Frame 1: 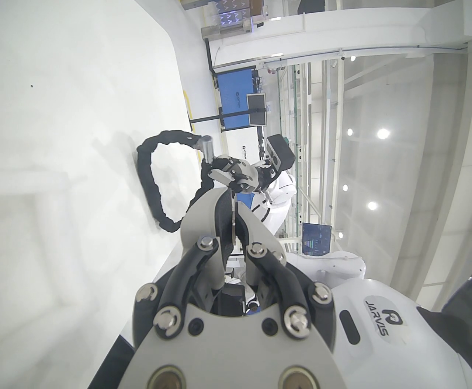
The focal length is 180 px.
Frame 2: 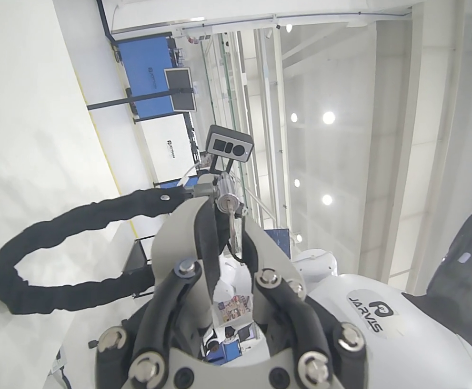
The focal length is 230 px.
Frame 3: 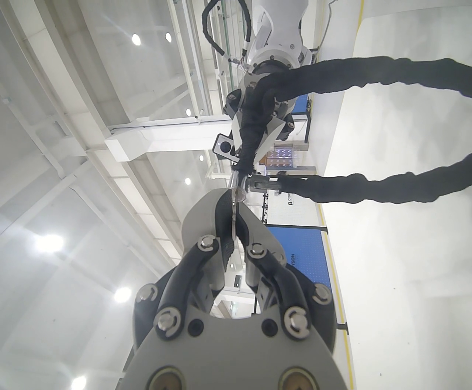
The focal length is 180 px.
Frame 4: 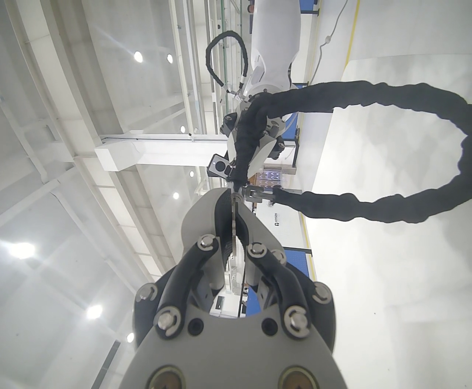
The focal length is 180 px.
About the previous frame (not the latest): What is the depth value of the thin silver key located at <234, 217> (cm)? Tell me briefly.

Roughly 12 cm from the viewpoint.

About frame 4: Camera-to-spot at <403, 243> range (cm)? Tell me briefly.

That's 24 cm.

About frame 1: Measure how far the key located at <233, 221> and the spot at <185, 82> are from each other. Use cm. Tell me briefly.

Close to 290 cm.

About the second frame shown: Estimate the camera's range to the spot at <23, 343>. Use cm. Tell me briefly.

It's 21 cm away.

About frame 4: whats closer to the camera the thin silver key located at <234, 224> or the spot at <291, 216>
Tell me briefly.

The thin silver key located at <234, 224> sits closer.

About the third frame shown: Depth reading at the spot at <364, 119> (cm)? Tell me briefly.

It's roughly 40 cm from the lens.

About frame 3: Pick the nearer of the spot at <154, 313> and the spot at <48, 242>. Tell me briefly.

The spot at <154, 313> is nearer the lens.

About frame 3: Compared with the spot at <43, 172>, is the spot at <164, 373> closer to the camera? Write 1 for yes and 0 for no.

1

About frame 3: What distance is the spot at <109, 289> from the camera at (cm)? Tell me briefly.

405 cm or so.

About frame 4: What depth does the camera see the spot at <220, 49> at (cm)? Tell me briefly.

I'd estimate 458 cm.

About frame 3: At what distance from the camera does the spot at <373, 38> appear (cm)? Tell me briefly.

The depth is 35 cm.

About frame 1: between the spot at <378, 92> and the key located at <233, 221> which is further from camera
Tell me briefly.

It's the spot at <378, 92>.

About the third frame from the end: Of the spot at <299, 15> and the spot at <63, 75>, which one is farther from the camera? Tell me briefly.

The spot at <299, 15> sits farther back.

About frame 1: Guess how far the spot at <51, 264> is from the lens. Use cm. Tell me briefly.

Roughly 17 cm from the viewpoint.

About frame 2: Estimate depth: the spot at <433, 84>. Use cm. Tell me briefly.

369 cm or so.

